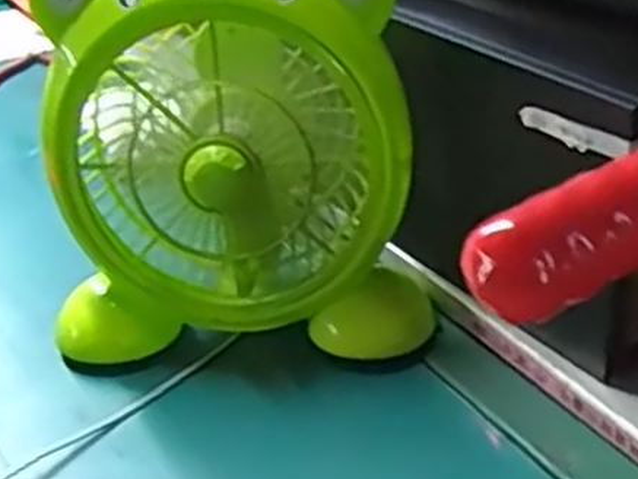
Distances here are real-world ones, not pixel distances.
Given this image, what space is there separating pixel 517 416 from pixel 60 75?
0.366 metres

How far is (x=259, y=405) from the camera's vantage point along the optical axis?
2.137ft

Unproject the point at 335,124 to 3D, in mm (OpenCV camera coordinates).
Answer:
(12, -84, 742)

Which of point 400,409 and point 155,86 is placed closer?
point 400,409

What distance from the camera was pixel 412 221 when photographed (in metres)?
0.704

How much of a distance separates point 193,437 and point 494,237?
0.501 meters

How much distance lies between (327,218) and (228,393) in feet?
0.570

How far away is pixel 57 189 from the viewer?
0.709 m

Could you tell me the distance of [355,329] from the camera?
688mm

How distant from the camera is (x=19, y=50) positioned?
4.372 feet

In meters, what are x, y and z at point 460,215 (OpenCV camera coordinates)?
(0.100, -0.017, 0.712)

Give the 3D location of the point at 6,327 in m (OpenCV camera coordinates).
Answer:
(-0.221, 0.063, 0.714)

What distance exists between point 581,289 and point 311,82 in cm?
60.2

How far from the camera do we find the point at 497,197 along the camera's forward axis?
2.306ft

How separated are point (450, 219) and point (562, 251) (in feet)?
1.839

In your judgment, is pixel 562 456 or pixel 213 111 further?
pixel 213 111

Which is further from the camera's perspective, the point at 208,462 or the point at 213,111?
the point at 213,111

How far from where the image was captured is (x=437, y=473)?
584 millimetres

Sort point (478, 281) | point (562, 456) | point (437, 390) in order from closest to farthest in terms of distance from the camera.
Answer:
point (478, 281)
point (562, 456)
point (437, 390)

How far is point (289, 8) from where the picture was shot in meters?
0.612

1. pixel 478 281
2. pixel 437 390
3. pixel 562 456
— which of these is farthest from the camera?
pixel 437 390

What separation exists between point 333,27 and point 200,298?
0.209 metres

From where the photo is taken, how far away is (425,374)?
2.178ft
